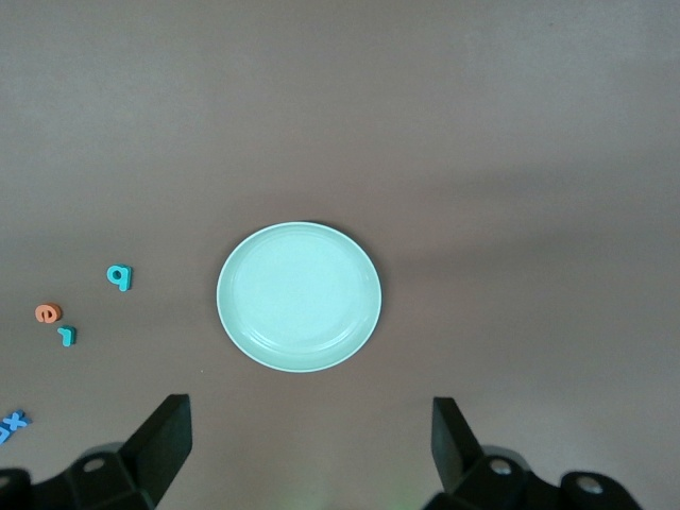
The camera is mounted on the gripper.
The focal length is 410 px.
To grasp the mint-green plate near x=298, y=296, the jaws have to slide left.
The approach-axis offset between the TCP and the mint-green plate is 14.0 inches.
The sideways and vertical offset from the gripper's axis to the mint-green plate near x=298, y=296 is 1.7 inches left and 1.3 inches down.
